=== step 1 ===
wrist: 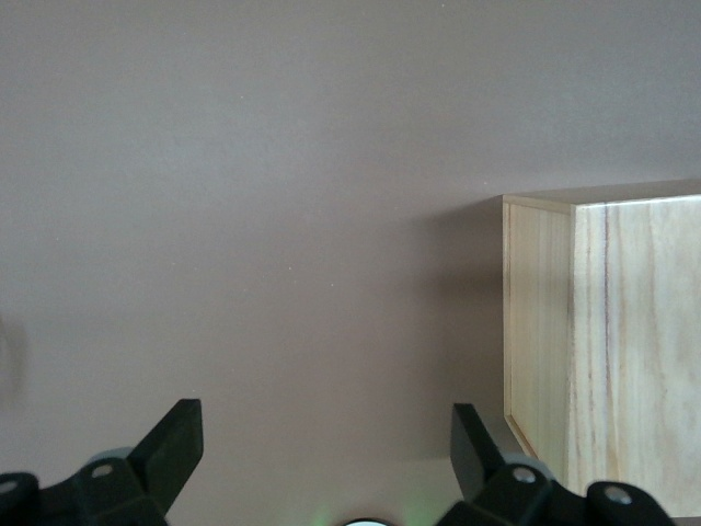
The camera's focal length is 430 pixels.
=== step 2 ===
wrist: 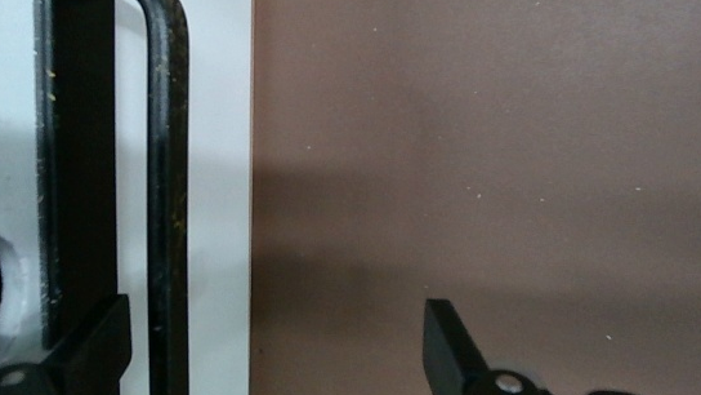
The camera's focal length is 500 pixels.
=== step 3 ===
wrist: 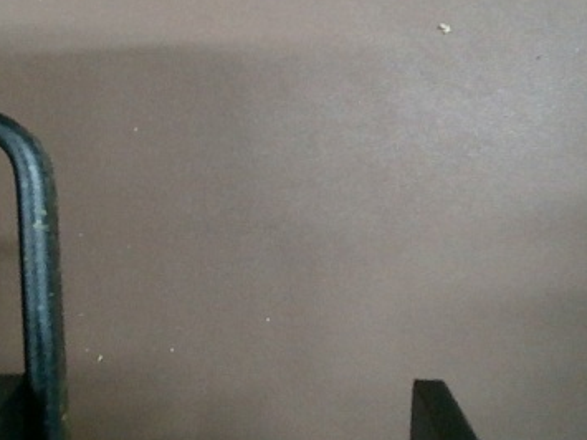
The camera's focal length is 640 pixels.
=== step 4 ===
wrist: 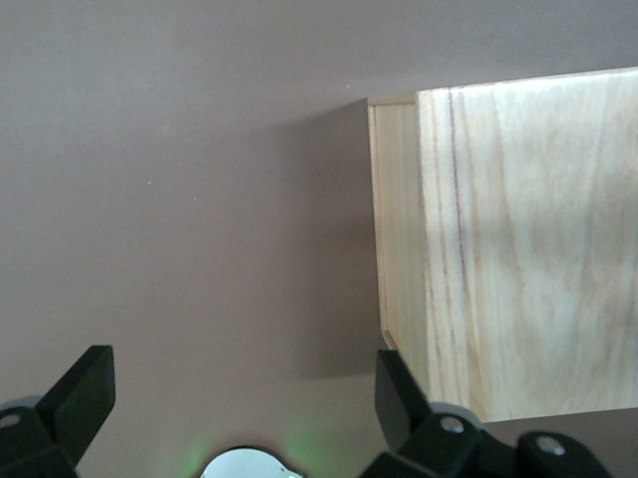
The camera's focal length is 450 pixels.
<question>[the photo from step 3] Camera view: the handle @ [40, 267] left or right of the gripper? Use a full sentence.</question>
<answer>Relative to the gripper, the handle @ [40, 267] is on the left.</answer>
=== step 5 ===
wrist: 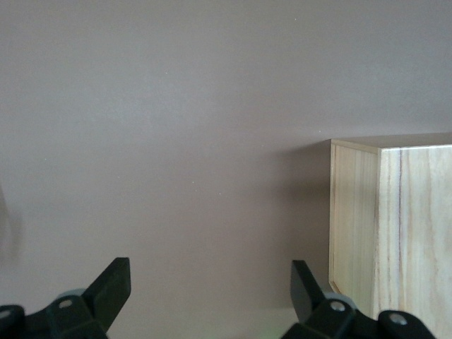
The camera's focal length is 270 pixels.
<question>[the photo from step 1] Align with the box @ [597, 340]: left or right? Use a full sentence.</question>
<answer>Relative to the end effector, the box @ [597, 340] falls on the right.</answer>
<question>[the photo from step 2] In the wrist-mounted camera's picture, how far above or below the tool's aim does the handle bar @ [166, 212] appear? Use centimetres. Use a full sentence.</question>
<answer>For the arm to point straight at the handle bar @ [166, 212], its up/down shift in the gripper's own frame is 4.5 cm up.</answer>
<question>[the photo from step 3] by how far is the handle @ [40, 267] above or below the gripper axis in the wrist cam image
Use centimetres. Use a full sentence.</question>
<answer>The vertical component of the handle @ [40, 267]'s offset from the gripper axis, in the wrist image, is 4.3 cm up.</answer>
